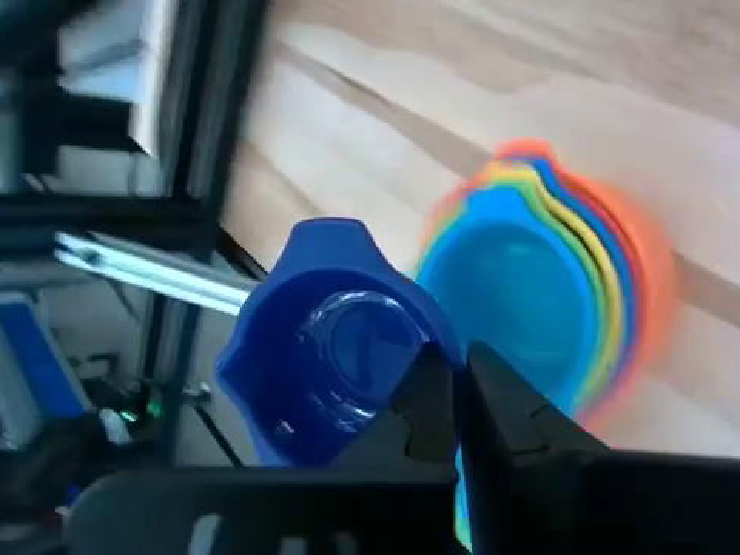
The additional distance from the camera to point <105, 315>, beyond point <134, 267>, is 2.664 metres.
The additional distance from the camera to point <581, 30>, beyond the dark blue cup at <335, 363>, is 0.065 metres.
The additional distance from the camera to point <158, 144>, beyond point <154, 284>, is 0.076 metres.
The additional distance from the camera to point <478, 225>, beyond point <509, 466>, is 0.092 metres.
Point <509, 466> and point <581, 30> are 0.186 metres apart.
